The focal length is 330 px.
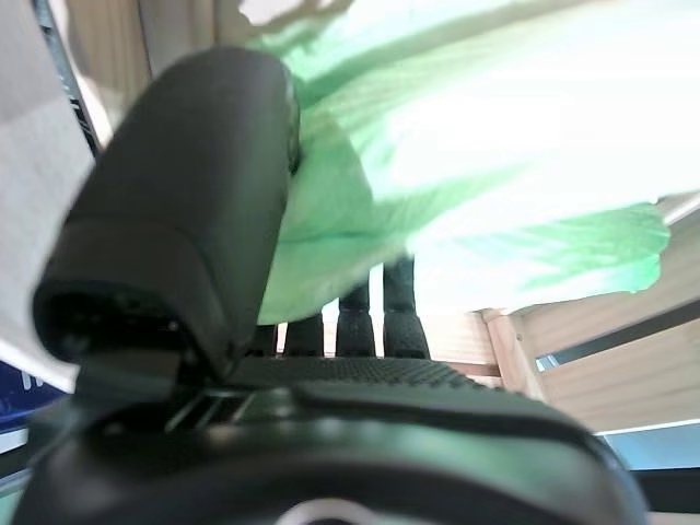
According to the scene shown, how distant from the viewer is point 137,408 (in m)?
0.049

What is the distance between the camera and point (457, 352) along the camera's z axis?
38.0 cm

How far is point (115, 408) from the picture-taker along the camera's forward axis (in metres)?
0.049

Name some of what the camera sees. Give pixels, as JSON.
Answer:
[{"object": "cabbage", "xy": [438, 197]}]

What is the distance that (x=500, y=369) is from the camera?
0.365 meters

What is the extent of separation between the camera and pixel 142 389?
1.93 inches

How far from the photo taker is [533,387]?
1.111 ft
